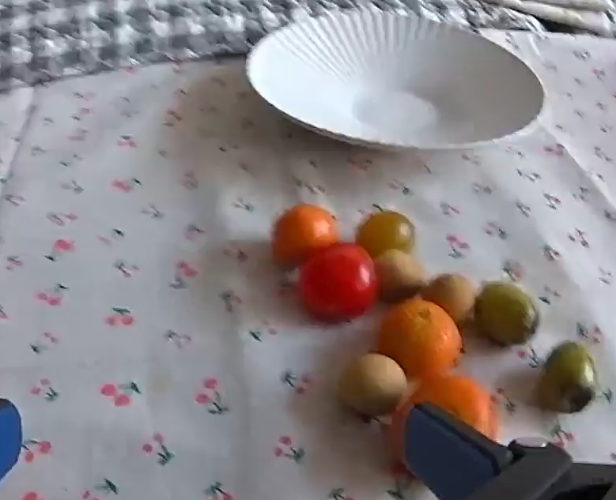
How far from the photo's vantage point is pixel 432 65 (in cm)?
46.2

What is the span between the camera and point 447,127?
16.34 inches

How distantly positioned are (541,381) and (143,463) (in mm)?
181

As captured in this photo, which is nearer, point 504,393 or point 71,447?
point 71,447

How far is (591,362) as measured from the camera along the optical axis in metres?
0.24

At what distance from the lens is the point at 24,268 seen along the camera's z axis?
30.5 centimetres

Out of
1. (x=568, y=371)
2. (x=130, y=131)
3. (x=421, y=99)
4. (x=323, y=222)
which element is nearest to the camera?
(x=568, y=371)

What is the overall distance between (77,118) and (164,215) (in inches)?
5.82

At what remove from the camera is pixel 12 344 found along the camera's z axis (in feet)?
0.87

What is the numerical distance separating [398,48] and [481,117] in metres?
0.11

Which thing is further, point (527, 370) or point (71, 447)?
point (527, 370)

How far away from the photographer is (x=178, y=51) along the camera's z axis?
1.564 ft

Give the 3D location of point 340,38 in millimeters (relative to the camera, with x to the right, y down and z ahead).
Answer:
(31, -176, 471)

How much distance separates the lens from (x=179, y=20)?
479 mm

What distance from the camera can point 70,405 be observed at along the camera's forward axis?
0.797 feet

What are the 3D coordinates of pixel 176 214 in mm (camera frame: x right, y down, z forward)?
(-78, -21, 344)

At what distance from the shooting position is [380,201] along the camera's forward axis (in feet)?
1.18

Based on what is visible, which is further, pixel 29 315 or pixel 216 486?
pixel 29 315

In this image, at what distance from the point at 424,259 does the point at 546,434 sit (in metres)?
0.12

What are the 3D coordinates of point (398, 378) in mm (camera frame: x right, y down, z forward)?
(39, 53, 241)

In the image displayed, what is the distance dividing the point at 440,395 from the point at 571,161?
10.35 inches

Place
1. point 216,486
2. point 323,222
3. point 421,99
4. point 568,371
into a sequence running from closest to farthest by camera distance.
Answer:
point 216,486, point 568,371, point 323,222, point 421,99

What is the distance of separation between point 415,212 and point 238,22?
25.5 cm
